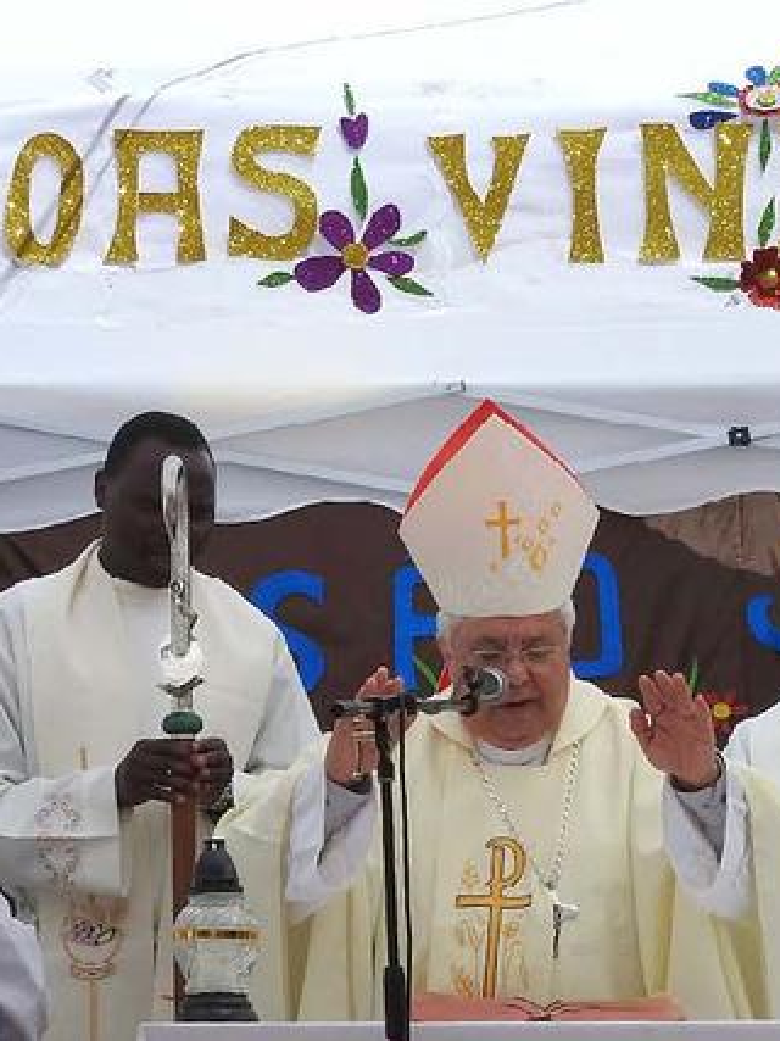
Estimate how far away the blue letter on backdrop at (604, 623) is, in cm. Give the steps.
Opposite edges: (606, 555), (595, 681)
Actual span ≈ 38.6 cm
Span in the image = √((606 − 595)² + (681 − 555)²) = 126 px
Focal length ≈ 3340 px
Distance from the camera = focal length × actual span / span in the image = 3340 × 38.6 / 126 = 1023.2 cm
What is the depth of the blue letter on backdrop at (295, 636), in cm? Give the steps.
Opposite edges: (260, 578), (322, 680)
Actual span ≈ 36.8 cm
Span in the image = √((322 − 260)² + (680 − 578)²) = 119 px
Distance from the camera = focal length × actual span / span in the image = 3340 × 36.8 / 119 = 1032.9 cm
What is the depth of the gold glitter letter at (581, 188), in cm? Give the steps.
Opposite edges: (581, 129), (581, 264)
Actual span ≈ 27.3 cm
Span in the image = 264 − 129 = 135 px
Distance from the camera = focal length × actual span / span in the image = 3340 × 27.3 / 135 = 675.4 cm
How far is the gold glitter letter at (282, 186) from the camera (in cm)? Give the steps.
Opposite edges: (276, 125), (272, 261)
Actual span ≈ 27.7 cm
Span in the image = √((276 − 272)² + (261 − 125)²) = 136 px
Distance from the camera = focal length × actual span / span in the image = 3340 × 27.7 / 136 = 680.3 cm
